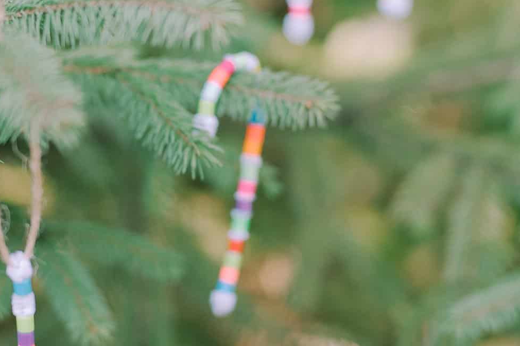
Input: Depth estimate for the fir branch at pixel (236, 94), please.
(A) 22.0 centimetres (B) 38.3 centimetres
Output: B
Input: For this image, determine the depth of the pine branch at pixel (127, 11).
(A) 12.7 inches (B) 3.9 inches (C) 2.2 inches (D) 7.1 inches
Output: A
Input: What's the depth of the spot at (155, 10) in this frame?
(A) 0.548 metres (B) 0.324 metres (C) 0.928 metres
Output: B
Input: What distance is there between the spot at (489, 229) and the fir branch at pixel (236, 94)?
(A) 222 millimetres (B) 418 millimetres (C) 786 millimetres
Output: A
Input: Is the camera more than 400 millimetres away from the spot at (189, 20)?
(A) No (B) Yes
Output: A
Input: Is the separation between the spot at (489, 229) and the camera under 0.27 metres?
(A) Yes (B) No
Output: B
